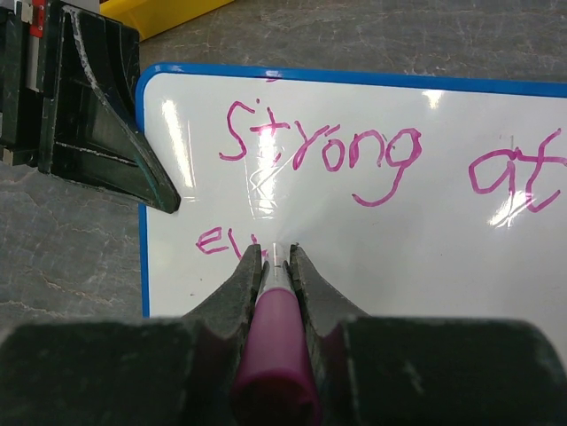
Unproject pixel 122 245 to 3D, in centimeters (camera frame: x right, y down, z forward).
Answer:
(-15.3, 3.1, 33.1)

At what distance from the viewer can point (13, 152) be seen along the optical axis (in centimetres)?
19.7

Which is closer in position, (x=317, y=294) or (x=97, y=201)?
(x=317, y=294)

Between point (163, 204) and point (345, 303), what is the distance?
0.536 feet

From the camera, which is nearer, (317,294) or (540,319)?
(317,294)

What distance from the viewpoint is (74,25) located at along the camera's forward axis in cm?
18.4

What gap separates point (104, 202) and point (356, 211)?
277 millimetres

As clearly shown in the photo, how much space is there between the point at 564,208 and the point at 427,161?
6.5 centimetres

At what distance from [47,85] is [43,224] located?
0.217m

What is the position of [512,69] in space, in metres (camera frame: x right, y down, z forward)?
(0.224, -0.140, 0.333)

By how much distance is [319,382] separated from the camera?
60 millimetres

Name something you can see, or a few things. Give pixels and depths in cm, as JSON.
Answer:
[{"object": "pink marker", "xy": [275, 337], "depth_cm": 7.3}]

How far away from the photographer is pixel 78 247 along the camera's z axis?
0.339 meters

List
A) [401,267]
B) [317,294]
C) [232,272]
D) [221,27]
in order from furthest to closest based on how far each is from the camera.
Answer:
[221,27], [232,272], [401,267], [317,294]

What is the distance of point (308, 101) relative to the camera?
7.26 inches

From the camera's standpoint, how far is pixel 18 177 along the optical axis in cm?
38.7

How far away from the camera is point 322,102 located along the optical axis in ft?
0.599

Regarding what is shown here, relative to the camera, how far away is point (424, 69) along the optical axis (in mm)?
349
